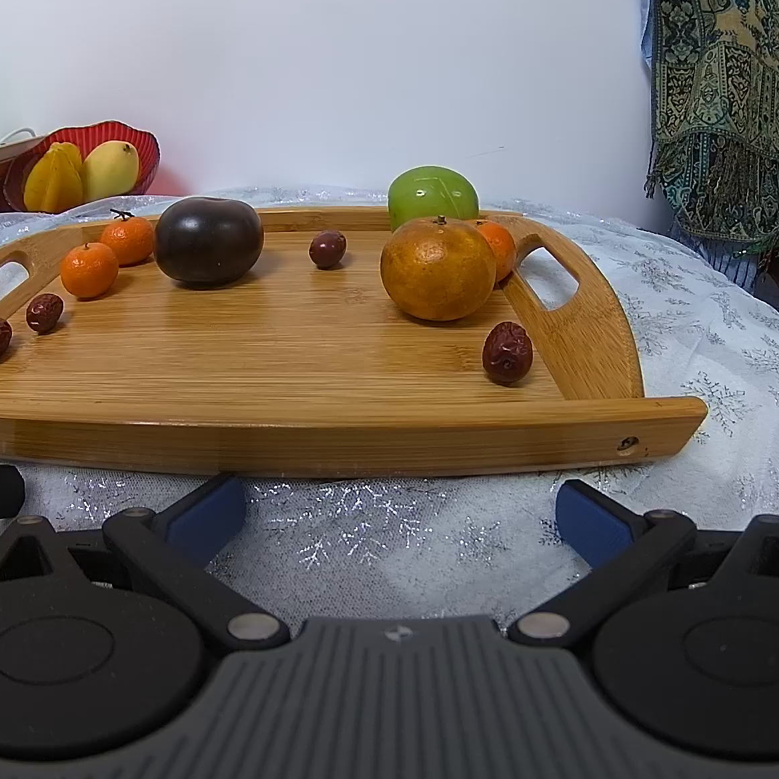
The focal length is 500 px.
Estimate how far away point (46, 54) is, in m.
0.529
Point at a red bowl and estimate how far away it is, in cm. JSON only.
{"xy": [86, 136], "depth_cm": 55.1}
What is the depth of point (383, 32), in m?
0.571
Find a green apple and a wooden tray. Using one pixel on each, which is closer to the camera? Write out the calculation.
Green apple: at (426, 190), depth ≈ 28.3 cm
Wooden tray: at (297, 370), depth ≈ 19.8 cm
Compare the depths: 19.8 < 28.3
Closer to the camera: wooden tray
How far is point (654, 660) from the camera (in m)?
0.044
